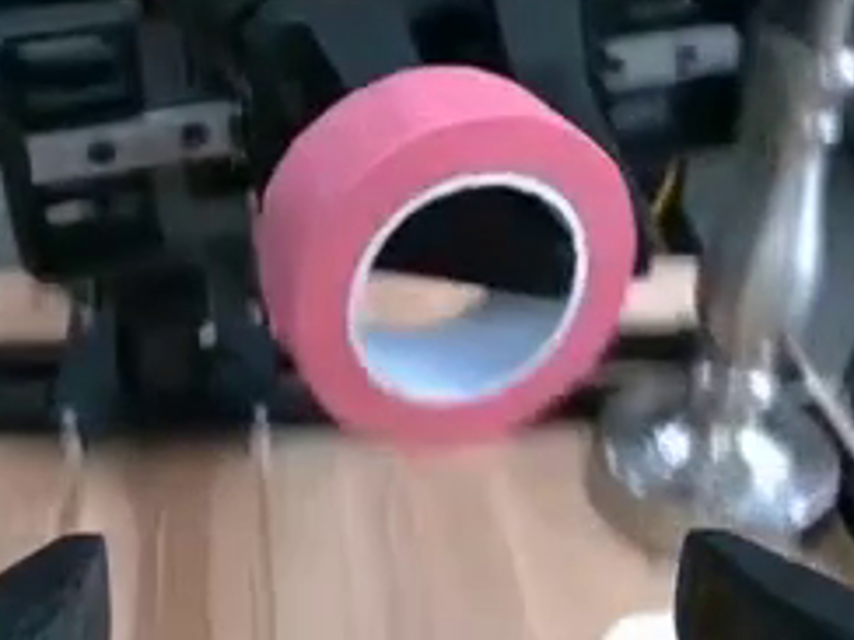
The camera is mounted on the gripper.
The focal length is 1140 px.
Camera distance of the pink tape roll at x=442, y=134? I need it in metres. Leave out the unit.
0.172

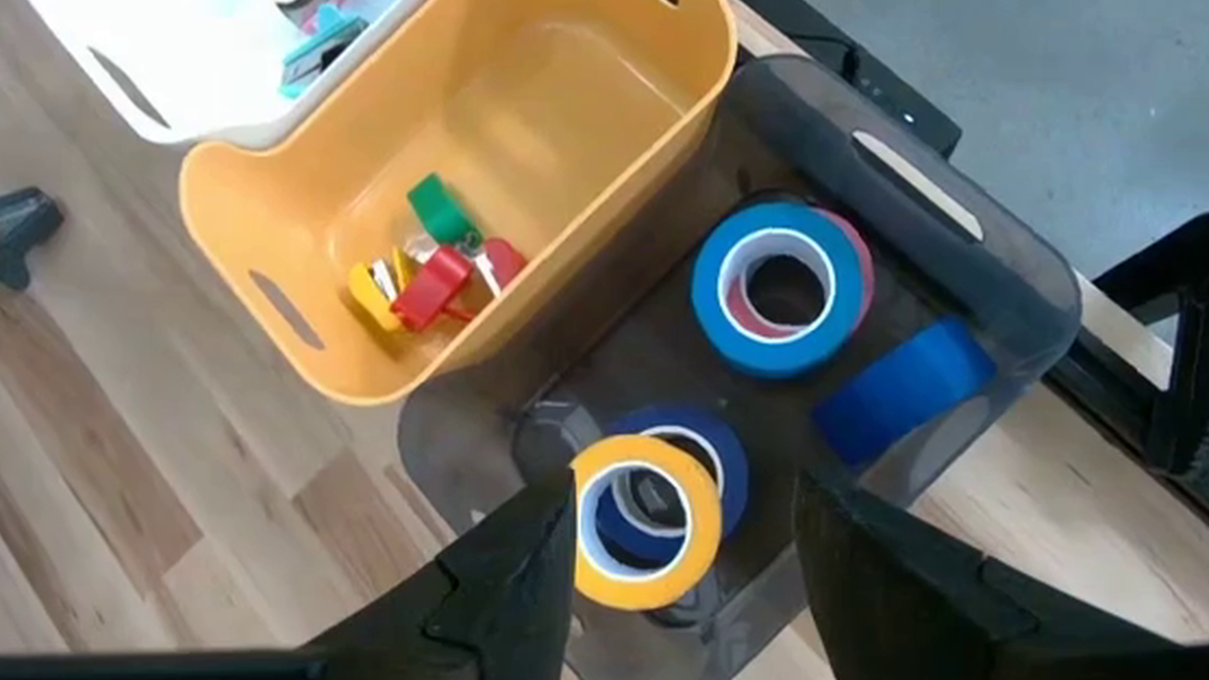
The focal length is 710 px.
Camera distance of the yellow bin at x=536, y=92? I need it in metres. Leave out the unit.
0.339

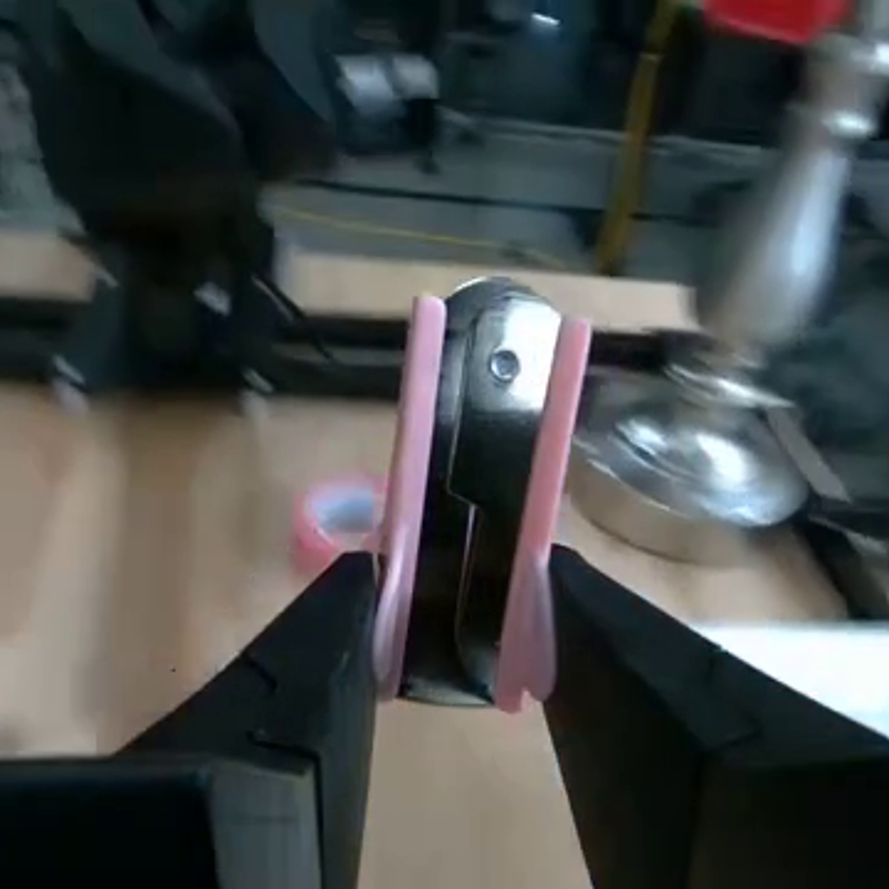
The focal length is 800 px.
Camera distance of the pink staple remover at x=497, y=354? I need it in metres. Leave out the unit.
0.104

